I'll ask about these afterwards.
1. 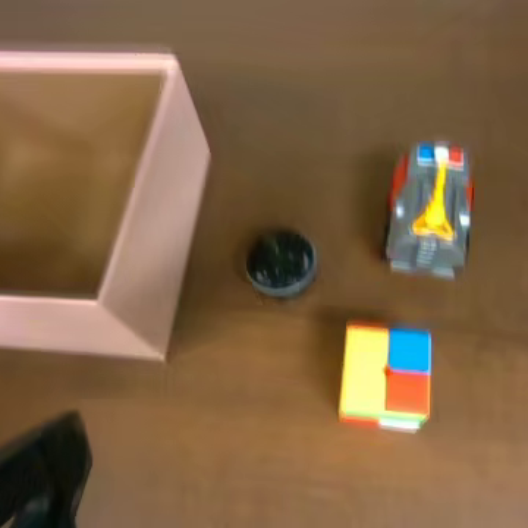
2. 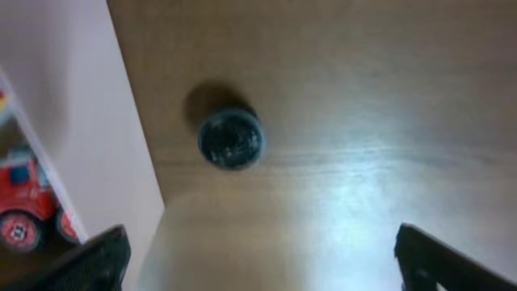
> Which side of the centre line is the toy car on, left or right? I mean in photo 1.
Right.
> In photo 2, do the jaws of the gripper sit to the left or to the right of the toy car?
Right.
